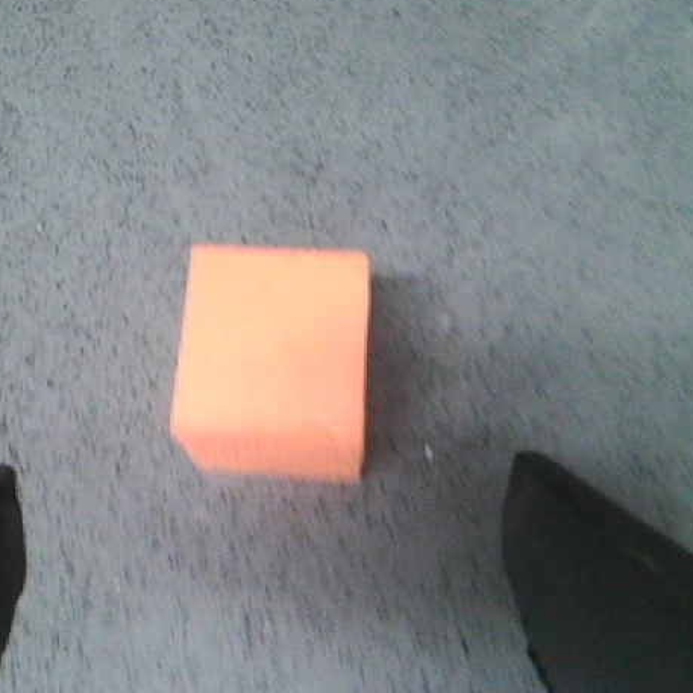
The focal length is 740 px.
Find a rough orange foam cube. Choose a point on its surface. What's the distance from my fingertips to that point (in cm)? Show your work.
Where the fingertips would meet: pixel (279, 516), depth ≈ 11.7 cm
Rough orange foam cube: pixel (270, 382), depth ≈ 23.3 cm
Forward = object depth − fingertip depth = 23.3 − 11.7 = 11.6 cm
Right of the fingertips ≈ 0.0 cm
Down from the fingertips ≈ -1.0 cm
Distance = √(forward² + right² + down²) = √(11.6² + 0.0² + (-1.0)²) = 11.6 cm
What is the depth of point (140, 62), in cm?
36.2
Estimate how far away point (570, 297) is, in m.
0.299
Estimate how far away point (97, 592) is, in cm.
27.0
